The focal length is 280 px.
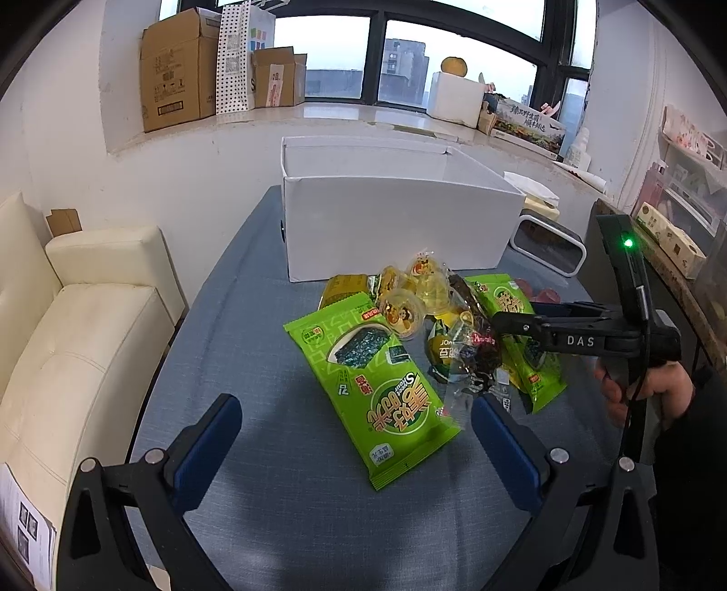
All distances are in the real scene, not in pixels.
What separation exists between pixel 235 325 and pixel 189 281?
674mm

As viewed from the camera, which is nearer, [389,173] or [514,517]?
[514,517]

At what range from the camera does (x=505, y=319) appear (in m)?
0.221

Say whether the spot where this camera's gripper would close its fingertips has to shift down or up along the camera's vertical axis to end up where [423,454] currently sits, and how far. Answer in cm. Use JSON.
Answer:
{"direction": "down", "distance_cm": 6.7}

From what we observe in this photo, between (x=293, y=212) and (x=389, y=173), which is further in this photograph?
(x=389, y=173)

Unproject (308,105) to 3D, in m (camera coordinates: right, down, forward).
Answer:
(-0.161, -0.679, 0.709)

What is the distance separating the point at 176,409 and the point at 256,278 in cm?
16.7

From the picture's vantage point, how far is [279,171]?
53.8cm

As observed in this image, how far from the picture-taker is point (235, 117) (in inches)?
19.92

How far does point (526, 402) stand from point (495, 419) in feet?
0.580

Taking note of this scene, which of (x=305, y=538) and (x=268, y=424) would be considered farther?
(x=268, y=424)

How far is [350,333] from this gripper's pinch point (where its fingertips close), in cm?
9.4

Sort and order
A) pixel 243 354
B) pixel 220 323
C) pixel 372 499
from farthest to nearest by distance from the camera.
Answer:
pixel 220 323 > pixel 243 354 > pixel 372 499

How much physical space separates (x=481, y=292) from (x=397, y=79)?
103.3cm

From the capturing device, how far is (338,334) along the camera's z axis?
0.220 metres

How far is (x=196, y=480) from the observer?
0.065 metres

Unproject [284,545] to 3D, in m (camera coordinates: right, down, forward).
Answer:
(-0.048, 0.149, 0.130)

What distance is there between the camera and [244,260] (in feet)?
1.049

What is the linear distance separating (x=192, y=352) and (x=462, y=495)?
0.256 m

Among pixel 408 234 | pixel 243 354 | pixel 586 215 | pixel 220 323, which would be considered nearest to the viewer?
pixel 243 354

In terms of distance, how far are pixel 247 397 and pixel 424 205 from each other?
0.241 metres

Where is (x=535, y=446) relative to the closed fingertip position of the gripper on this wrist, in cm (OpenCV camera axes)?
(5.7, 0.7, -6.2)

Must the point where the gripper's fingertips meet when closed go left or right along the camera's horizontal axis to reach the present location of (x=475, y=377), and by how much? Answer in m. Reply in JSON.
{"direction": "right", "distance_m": 0.092}

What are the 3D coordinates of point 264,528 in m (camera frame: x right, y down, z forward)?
(-0.062, 0.140, 0.136)

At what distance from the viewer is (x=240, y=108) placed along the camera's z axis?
612 mm

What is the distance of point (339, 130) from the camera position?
1.570 feet

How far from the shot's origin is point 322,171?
0.397 meters
